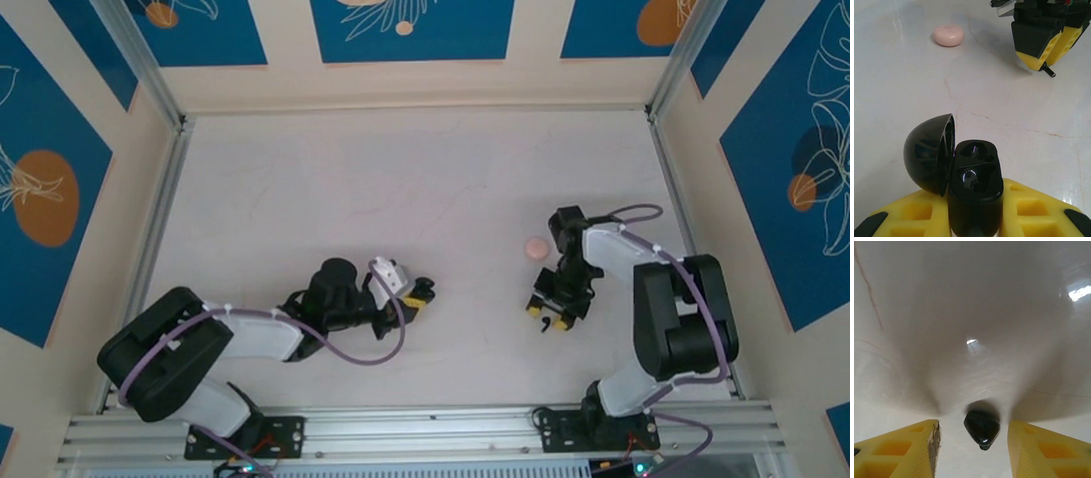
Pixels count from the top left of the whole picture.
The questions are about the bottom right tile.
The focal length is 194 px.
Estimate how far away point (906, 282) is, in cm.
5.5
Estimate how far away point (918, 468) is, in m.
0.062
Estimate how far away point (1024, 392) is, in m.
0.081
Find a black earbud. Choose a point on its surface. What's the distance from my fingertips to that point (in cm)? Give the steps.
Where the fingertips would meet: pixel (974, 429), depth ≈ 9.4 cm
Black earbud: pixel (982, 428), depth ≈ 8.9 cm
Ahead = object depth − fingertip depth = 8.9 − 9.4 = -0.5 cm
Right of the fingertips ≈ 0.4 cm
Down from the fingertips ≈ -0.2 cm
Total distance = √(ahead² + right² + down²) = √((-0.5)² + 0.4² + (-0.2)²) = 0.7 cm
